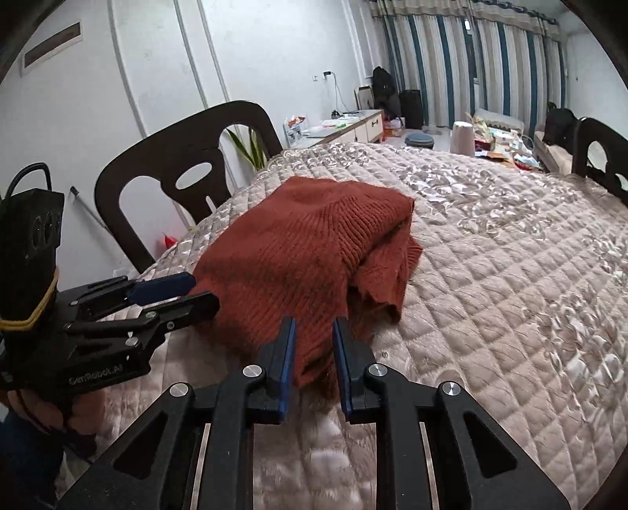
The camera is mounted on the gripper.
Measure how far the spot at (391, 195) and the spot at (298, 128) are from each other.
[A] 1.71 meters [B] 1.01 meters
A
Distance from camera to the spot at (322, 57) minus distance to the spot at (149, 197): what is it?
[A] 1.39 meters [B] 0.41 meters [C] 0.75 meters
C
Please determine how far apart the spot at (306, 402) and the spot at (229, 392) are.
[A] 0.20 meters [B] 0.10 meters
B
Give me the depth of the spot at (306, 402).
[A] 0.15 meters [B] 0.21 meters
A
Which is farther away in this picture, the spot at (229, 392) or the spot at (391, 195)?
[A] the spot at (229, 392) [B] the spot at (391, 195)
B
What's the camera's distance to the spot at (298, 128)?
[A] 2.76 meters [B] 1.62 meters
B
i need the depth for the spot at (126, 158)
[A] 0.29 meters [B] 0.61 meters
A
